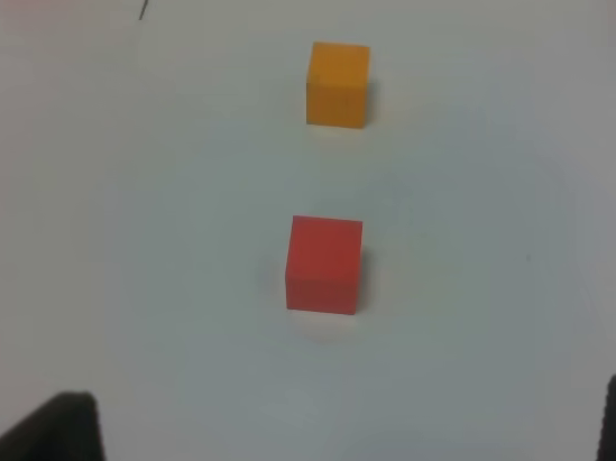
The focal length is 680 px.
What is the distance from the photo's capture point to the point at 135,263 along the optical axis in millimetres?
416

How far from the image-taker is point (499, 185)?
0.46 metres

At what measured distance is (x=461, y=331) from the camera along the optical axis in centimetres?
39.2

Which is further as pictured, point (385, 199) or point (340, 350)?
point (385, 199)

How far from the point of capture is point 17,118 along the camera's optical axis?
0.49m

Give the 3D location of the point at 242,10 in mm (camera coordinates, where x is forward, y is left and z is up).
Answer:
(564, 53, 178)

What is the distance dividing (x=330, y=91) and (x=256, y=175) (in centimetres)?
7.5

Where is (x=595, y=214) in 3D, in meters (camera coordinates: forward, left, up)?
(0.444, -0.187, 0.010)

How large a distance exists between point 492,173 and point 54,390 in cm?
30.3

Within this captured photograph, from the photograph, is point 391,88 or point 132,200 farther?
point 391,88

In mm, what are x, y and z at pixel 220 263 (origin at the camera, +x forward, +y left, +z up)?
(417, 53, -20)

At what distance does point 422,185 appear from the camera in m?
0.46

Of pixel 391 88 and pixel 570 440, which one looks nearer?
pixel 570 440

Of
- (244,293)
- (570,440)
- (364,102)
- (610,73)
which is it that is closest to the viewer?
(570,440)

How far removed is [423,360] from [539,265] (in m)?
0.10

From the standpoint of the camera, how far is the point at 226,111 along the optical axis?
1.622ft

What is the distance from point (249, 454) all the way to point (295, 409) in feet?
0.11

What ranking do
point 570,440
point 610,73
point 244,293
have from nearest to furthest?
1. point 570,440
2. point 244,293
3. point 610,73

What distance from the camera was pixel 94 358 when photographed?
0.38m

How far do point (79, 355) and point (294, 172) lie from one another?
0.18m

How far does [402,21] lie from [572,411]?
1.102 feet

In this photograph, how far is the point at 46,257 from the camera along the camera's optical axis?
41.8 cm

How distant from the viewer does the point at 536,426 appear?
0.36 meters
